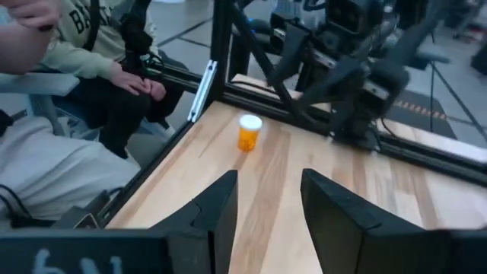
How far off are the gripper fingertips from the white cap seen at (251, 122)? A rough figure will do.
39 centimetres
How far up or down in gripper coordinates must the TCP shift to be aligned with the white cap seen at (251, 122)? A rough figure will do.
9 centimetres down
